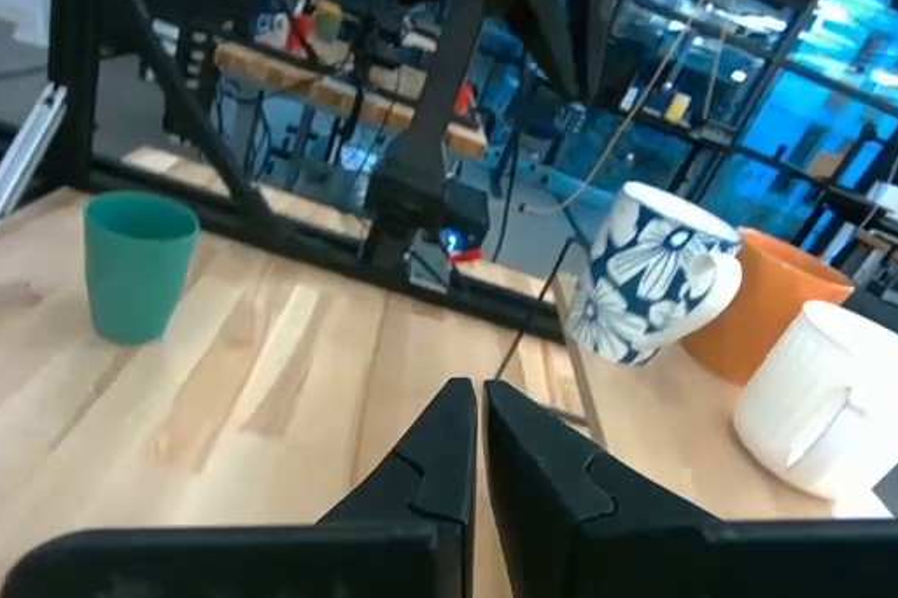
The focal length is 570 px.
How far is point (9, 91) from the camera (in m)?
2.736
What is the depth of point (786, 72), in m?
4.391
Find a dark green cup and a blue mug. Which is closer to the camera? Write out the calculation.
Dark green cup: pixel (133, 278), depth ≈ 41.2 cm
Blue mug: pixel (662, 275), depth ≈ 35.7 cm
Depths: 35.7 < 41.2
Closer to the camera: blue mug
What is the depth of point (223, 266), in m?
0.596
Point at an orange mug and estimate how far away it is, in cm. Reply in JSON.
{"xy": [786, 278], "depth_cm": 38.4}
